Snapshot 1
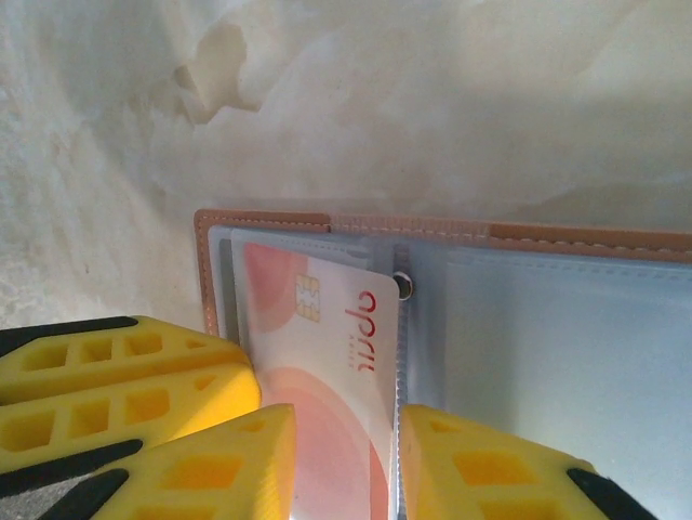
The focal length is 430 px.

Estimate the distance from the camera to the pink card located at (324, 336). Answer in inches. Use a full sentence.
The camera is 4 inches from the pink card located at (324, 336).
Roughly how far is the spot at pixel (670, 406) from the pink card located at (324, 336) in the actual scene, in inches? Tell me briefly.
About 3 inches, straight-line.
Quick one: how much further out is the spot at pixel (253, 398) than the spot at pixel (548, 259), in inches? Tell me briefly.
About 2 inches further away.
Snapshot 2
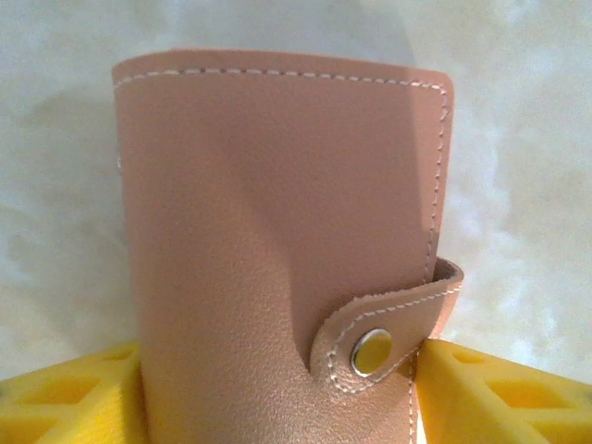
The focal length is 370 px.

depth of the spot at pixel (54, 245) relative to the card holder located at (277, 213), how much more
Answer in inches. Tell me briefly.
by 1 inch
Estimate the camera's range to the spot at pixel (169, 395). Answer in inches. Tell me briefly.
Depth: 3 inches.
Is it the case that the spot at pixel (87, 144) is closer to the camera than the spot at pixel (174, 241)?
No.
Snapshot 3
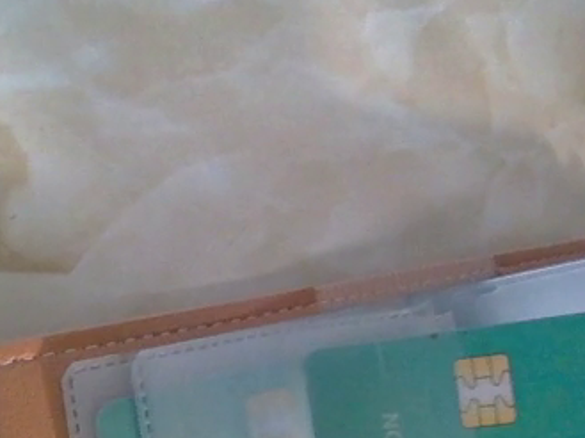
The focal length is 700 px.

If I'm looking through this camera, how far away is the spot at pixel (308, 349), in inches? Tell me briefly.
Approximately 5 inches.
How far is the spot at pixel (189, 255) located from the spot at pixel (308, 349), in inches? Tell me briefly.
approx 1 inch
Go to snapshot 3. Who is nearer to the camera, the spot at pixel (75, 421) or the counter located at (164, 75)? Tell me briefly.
The spot at pixel (75, 421).
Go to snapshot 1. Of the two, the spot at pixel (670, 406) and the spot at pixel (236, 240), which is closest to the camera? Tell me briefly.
I'd say the spot at pixel (670, 406).
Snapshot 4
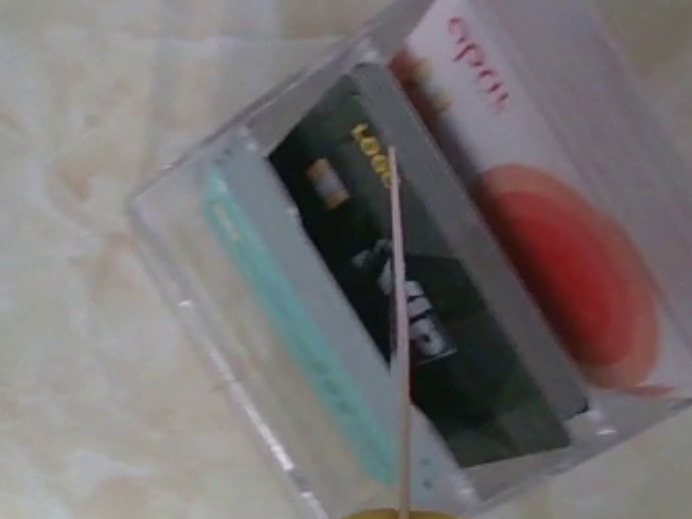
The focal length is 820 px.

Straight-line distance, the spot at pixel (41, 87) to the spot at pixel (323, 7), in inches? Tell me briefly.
roughly 3 inches
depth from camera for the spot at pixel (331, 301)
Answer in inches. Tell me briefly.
Depth: 7 inches.
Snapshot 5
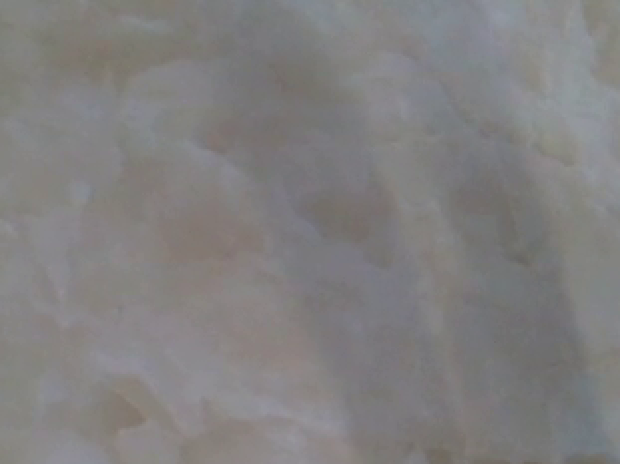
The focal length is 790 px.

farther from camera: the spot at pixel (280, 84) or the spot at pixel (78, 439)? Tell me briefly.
That's the spot at pixel (280, 84).
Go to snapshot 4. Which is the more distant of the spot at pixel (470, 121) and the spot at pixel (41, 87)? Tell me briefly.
The spot at pixel (41, 87) is further away.
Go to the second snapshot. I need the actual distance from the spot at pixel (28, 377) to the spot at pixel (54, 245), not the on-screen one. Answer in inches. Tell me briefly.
About 1 inch apart.
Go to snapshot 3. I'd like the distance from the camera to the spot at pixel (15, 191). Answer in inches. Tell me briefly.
I'd estimate 4 inches.
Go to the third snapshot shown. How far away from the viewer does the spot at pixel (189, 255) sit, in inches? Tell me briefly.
5 inches or so.
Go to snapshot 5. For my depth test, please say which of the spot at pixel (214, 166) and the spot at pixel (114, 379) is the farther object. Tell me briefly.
I'd go with the spot at pixel (214, 166).
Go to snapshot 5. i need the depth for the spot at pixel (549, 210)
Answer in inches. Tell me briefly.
Around 11 inches.
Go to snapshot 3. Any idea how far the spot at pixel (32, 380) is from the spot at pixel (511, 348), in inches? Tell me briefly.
That's roughly 3 inches.
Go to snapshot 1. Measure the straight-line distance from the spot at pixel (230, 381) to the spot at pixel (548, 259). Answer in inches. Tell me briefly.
Roughly 3 inches.
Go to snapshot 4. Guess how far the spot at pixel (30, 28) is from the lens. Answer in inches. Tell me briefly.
The depth is 9 inches.
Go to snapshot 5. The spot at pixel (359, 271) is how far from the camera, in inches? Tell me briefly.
Roughly 9 inches from the viewpoint.
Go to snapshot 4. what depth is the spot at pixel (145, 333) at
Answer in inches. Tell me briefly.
Its depth is about 9 inches.
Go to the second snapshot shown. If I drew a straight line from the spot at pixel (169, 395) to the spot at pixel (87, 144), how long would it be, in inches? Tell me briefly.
Close to 2 inches.
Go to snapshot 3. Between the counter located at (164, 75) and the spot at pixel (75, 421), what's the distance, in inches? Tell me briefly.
About 2 inches apart.
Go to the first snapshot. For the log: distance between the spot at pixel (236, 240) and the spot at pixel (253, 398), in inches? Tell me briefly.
2 inches or so.
